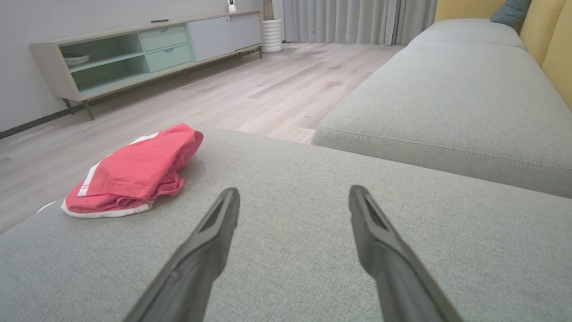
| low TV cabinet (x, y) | (147,52) |
